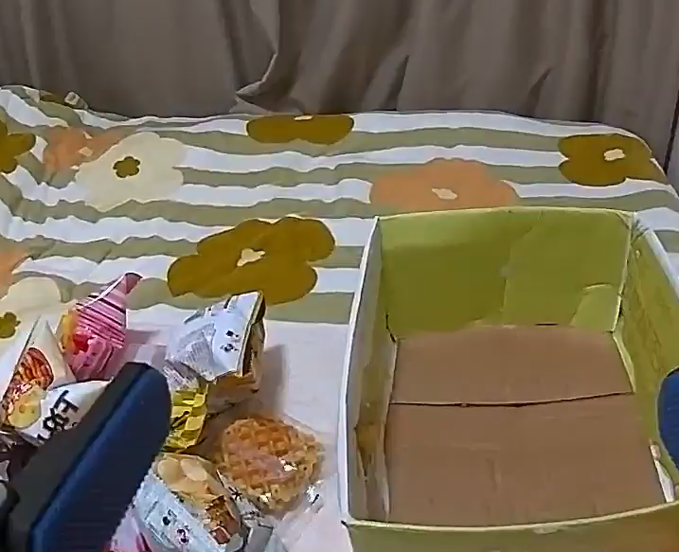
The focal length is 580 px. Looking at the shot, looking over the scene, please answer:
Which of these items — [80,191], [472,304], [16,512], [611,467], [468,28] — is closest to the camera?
[16,512]

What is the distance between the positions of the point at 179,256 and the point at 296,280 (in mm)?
229

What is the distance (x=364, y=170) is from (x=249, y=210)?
0.863 feet

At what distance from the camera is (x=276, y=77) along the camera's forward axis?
1517 mm

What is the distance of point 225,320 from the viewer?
47.6 cm

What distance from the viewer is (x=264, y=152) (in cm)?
130.7

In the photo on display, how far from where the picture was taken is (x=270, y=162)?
4.191 ft

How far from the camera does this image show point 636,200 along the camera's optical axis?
103.6 centimetres

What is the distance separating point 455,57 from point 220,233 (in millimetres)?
838

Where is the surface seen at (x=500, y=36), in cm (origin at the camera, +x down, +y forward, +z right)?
(-61.8, 137.3, 41.1)

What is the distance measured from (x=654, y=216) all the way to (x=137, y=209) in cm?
102.4

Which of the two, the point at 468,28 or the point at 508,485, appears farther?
the point at 468,28

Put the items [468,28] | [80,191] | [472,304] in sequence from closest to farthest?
[472,304]
[80,191]
[468,28]

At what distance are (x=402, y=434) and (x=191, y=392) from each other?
0.171 m

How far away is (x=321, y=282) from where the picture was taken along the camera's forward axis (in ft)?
3.069

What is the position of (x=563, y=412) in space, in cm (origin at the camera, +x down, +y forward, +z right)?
(12.0, 45.8, 18.6)

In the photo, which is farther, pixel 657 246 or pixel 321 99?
pixel 321 99

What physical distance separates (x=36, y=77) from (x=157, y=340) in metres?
1.459

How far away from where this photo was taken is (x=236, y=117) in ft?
4.750

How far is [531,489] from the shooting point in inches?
15.82

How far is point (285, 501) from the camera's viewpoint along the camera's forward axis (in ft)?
1.356

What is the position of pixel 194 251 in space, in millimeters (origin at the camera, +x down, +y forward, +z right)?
(-40, 1022, -260)

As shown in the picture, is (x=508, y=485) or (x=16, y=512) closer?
(x=16, y=512)
